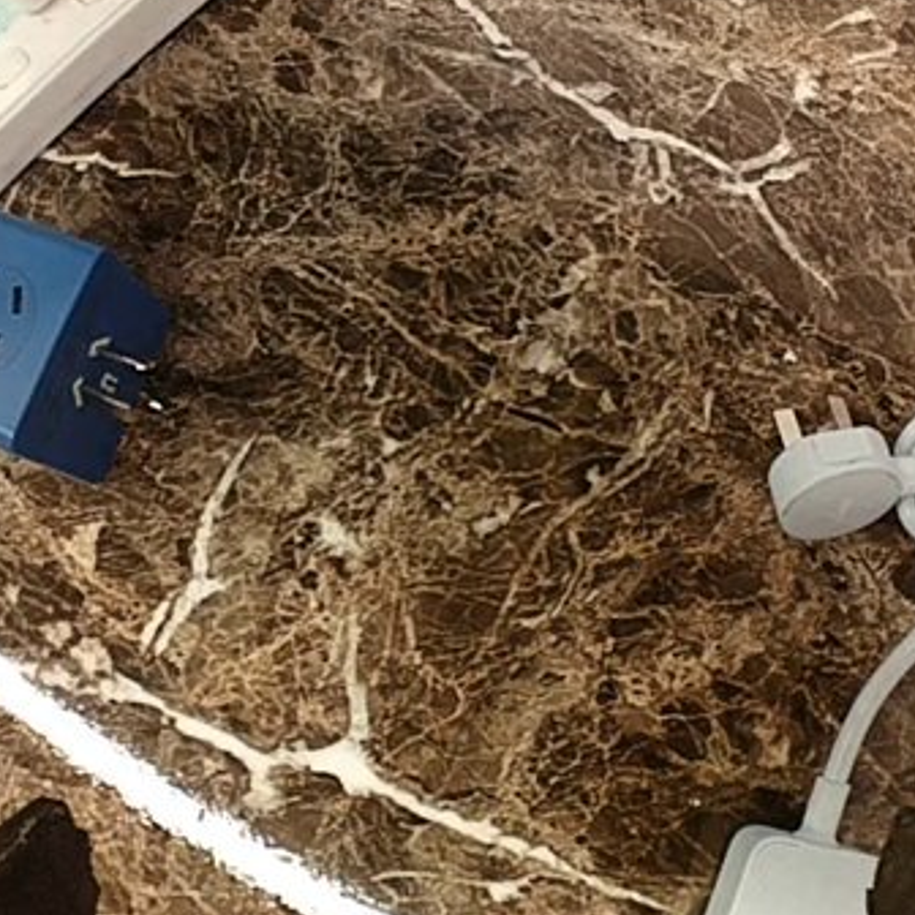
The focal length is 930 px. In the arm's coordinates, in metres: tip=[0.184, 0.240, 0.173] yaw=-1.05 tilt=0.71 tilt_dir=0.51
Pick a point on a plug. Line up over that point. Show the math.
Plug: at (23, 333)
Going straight down, the gripper lands at: (486, 735)
Offset right in the image ~ -0.120 m
Offset up in the image ~ 0.101 m
Image right, in the arm's axes = (cos(yaw), sin(yaw)) = (cos(-1.05), sin(-1.05)) = (0.498, -0.867)
Image up, in the arm's axes = (-sin(yaw), cos(yaw)) = (0.867, 0.498)
Move = offset right * image right + offset up * image up = -0.120 * (0.498, -0.867) + 0.101 * (0.867, 0.498) = (0.028, 0.154) m
Goal = tip + move = (0.184, 0.240) + (0.028, 0.154) = (0.212, 0.394) m
Length of the move = sqrt(0.028**2 + 0.154**2) = 0.157 m
Lined up before the move (within 0.02 m)? 0.157 >= 0.02, so no
